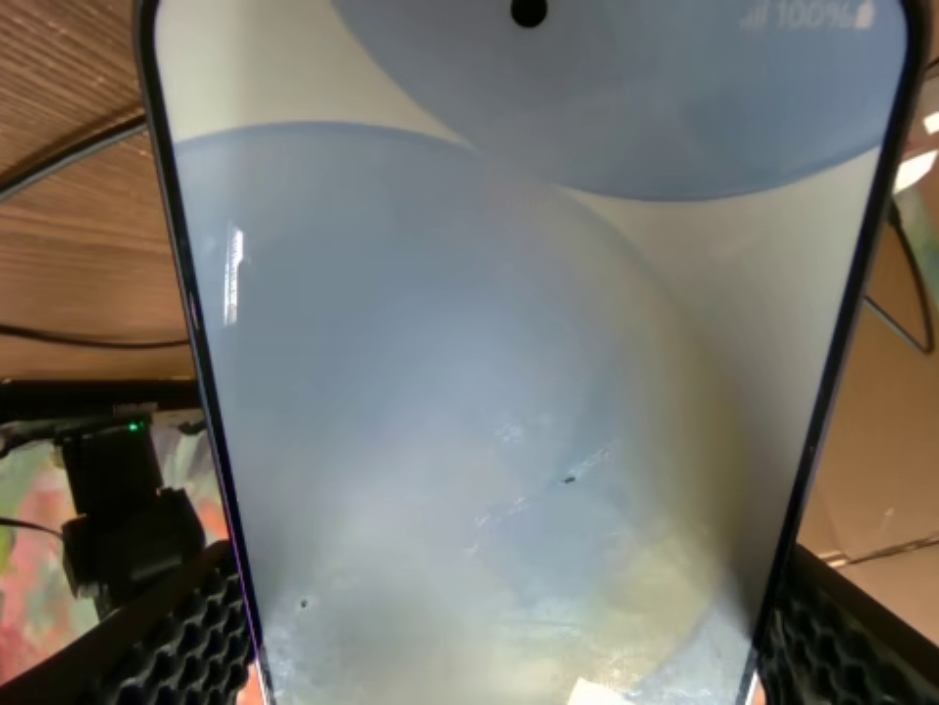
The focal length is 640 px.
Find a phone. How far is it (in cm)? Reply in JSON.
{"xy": [523, 202], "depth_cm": 7.1}
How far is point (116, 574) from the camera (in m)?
0.43
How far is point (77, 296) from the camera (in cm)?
31.6
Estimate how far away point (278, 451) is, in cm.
8.5
